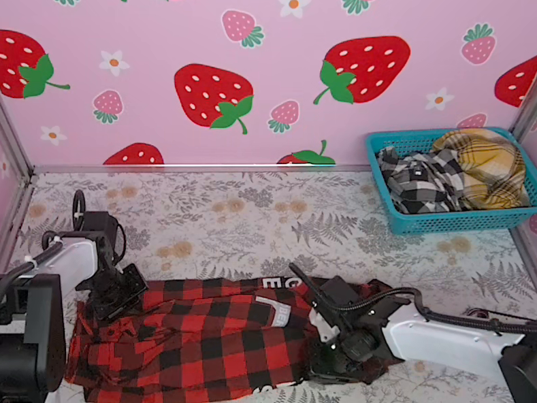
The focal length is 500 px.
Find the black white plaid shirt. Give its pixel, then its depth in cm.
(418, 182), 106.9 cm
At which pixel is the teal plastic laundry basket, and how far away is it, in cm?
(432, 180), 108.6 cm
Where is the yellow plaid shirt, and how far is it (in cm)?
(493, 169), 108.8 cm
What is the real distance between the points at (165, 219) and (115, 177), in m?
0.190
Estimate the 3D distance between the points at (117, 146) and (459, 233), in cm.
82.3
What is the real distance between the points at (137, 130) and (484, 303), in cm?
84.8
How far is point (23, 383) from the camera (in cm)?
51.1
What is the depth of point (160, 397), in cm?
86.1
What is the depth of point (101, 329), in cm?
93.9
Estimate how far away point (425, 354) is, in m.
0.607
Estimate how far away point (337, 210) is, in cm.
115.7
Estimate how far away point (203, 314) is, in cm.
93.0
